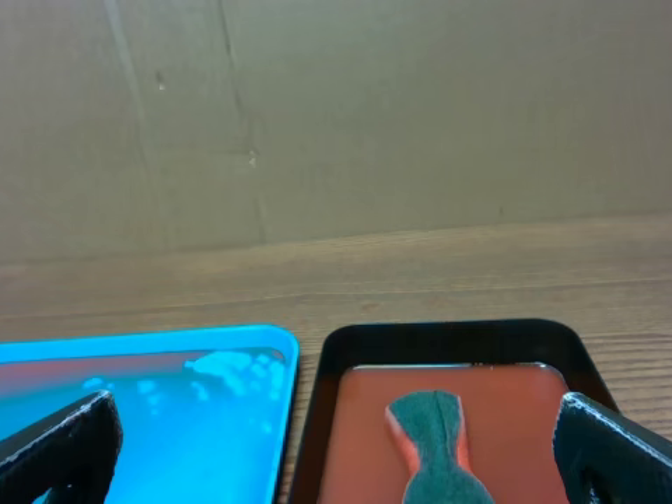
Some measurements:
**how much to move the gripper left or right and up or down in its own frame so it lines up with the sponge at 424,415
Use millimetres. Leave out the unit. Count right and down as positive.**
(58, 149)

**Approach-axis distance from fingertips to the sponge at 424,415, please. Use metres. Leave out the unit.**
0.152

